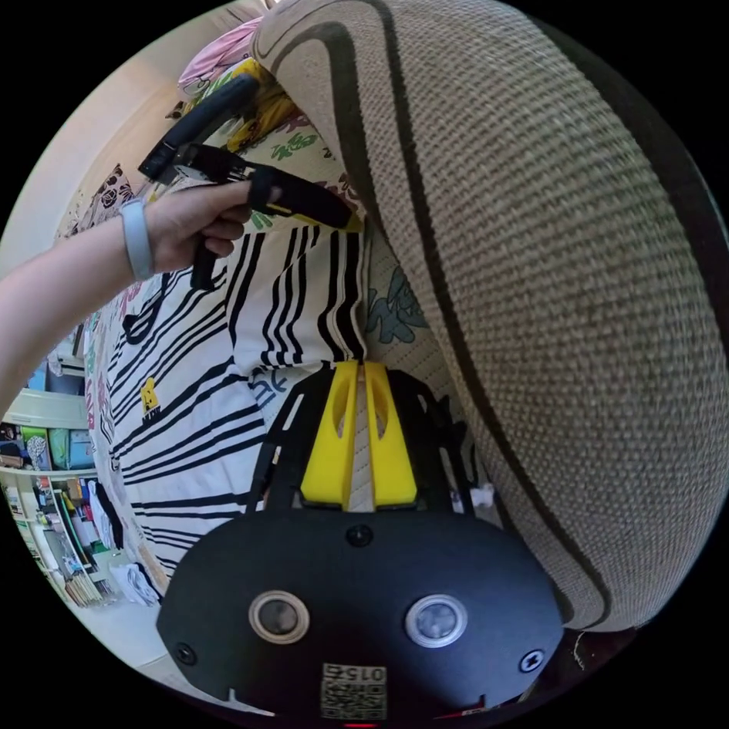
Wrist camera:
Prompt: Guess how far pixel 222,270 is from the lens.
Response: 256 millimetres or so.

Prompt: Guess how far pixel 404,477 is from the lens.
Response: 63 millimetres or so.

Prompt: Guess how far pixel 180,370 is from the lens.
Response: 249 millimetres or so.

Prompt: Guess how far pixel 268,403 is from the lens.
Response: 210 millimetres or so.

